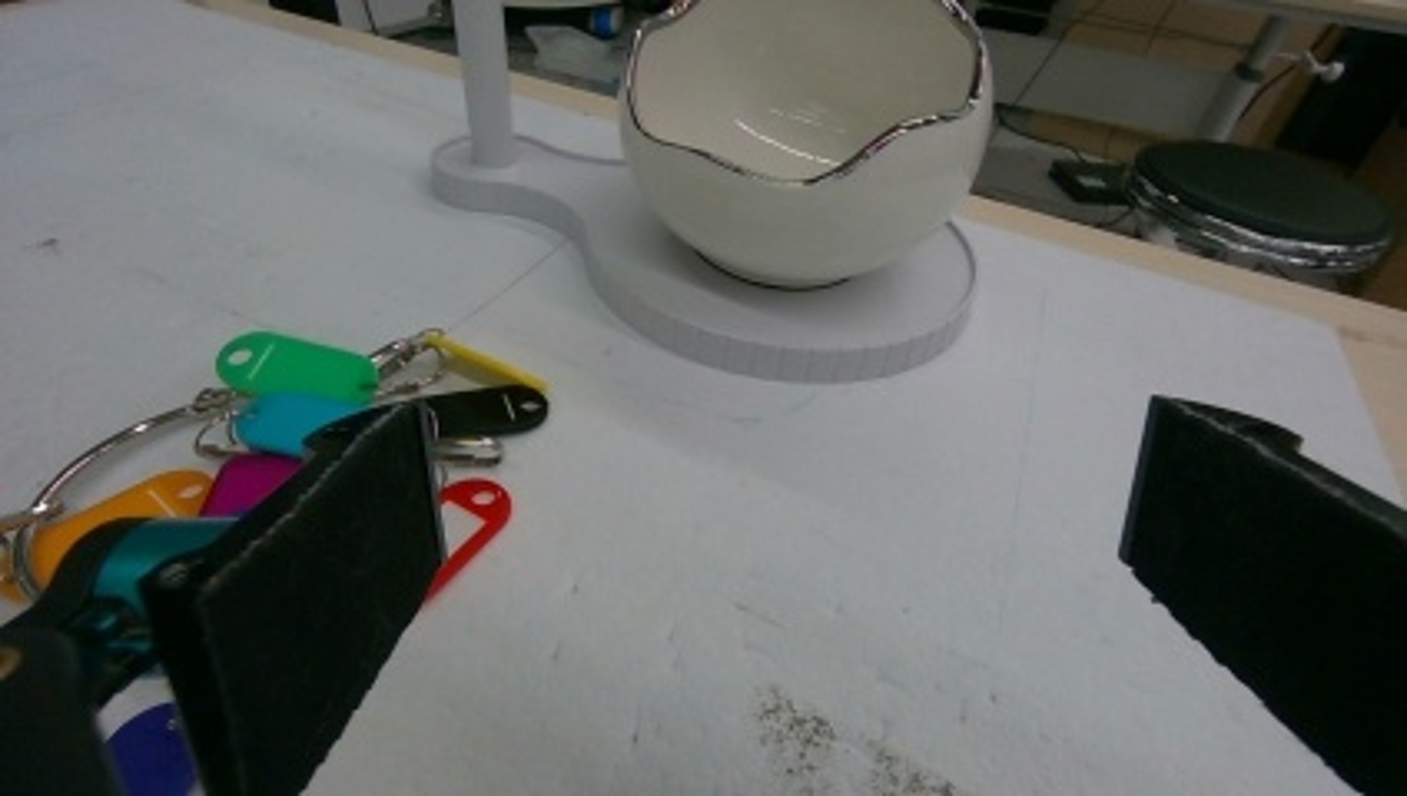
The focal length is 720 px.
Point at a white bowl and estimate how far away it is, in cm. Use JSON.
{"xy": [808, 104], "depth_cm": 30.3}
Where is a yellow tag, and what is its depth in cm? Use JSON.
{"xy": [167, 495], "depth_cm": 19.2}
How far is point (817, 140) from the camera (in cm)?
30.4
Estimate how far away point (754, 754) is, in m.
0.160
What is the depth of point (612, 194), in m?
0.324
